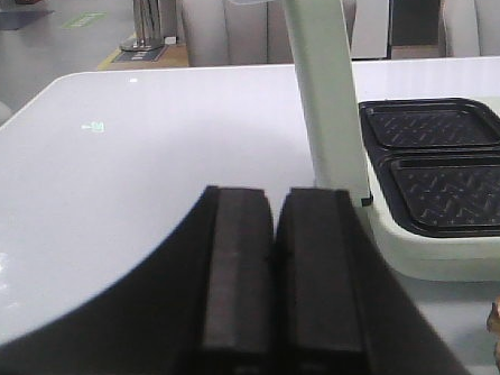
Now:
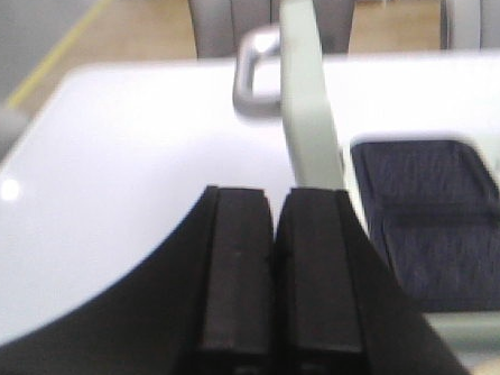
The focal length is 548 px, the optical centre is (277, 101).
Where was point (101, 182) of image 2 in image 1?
[85, 164]
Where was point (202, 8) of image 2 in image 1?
[199, 42]
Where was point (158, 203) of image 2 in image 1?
[145, 180]
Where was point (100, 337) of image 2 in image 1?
on the gripper
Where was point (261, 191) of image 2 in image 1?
on the gripper
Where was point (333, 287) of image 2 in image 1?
on the gripper
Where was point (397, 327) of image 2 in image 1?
on the gripper
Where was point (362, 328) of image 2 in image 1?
on the gripper
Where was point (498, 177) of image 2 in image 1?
out of view
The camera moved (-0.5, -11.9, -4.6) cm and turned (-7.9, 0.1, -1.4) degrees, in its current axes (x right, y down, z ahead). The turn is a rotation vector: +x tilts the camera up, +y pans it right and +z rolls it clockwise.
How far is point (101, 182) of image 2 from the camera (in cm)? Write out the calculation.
Same point in image 1: (85, 164)
Lens distortion: small
Without the rotation = (85, 164) rotated by (7.9, -0.1, 1.4) degrees = (84, 83)
Shift in y = 83 - 182 = -99 px
Pixels from centre = 83 - 101 = -18 px
Depth = (focal length * move down - pixels from centre * move ahead) / shift = (548 * (-11.9) - (-18) * (-4.6)) / (-99) = (-6521.2 - 82.8) / (-99) = -6604 / (-99) = 66.7 cm
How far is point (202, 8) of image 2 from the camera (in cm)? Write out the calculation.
Same point in image 1: (199, 42)
Lens distortion: small
Without the rotation = (199, 42) rotated by (7.9, -0.1, 1.4) degrees = (198, -38)
Shift in y = -38 - 8 = -46 px
Pixels from centre = -38 - 101 = -139 px
Depth = (focal length * move down - pixels from centre * move ahead) / shift = (548 * (-11.9) - (-139) * (-4.6)) / (-46) = (-6521.2 - 639.4) / (-46) = -7160.6 / (-46) = 155.7 cm
